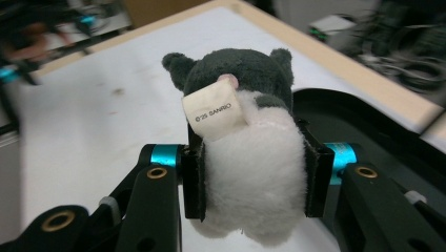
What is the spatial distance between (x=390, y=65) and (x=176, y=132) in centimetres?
142.8

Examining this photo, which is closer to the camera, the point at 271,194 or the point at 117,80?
the point at 271,194

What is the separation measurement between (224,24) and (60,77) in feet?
1.261

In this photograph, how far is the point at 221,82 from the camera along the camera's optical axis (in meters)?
0.080

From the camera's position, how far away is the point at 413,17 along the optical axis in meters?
1.227

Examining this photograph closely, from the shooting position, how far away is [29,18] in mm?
283

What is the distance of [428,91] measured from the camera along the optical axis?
3.731ft

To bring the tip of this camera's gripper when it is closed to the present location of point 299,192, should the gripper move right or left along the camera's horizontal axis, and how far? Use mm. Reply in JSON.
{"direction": "right", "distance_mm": 18}

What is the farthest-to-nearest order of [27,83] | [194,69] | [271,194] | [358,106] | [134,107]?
[134,107] > [358,106] > [27,83] > [194,69] > [271,194]

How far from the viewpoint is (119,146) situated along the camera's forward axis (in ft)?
1.142

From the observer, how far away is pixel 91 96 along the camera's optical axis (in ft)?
1.425

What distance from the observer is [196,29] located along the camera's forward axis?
0.550m

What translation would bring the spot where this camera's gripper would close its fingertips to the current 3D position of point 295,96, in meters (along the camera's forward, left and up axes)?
(0.228, -0.100, 0.051)

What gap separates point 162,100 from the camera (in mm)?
403

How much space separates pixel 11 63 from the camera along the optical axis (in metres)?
0.254

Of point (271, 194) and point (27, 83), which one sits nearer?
point (271, 194)

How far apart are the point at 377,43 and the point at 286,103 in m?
1.635

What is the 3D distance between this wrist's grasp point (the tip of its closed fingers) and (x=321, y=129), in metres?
0.250

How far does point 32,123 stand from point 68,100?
0.069 m

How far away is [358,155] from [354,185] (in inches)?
0.83

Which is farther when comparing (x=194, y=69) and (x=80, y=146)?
(x=80, y=146)

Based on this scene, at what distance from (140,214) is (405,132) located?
0.329 metres

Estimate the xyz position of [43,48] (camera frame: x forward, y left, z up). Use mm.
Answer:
(289, 228, 98)

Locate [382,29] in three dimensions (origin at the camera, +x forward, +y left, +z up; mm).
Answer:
(1340, -944, 567)

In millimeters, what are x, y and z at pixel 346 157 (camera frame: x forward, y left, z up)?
(80, -43, -11)

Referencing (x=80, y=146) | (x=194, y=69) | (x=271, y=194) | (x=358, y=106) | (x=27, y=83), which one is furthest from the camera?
(x=80, y=146)

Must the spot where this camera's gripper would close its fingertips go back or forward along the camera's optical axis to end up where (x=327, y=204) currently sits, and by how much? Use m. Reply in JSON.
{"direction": "forward", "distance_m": 0.144}
